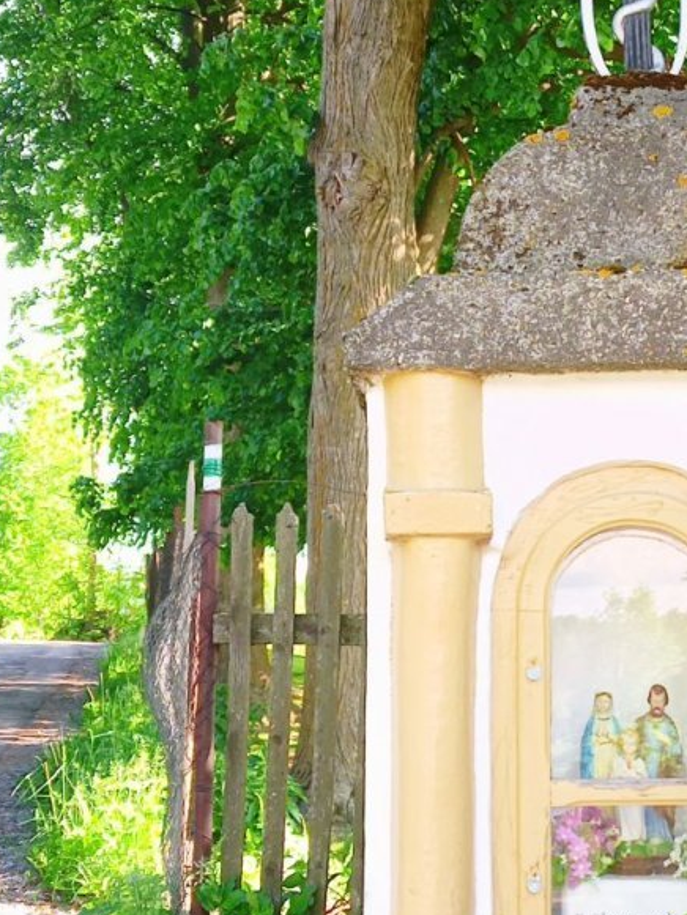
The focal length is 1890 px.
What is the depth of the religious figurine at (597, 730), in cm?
366.0
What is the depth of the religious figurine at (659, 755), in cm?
365.4
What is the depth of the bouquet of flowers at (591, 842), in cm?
364.5
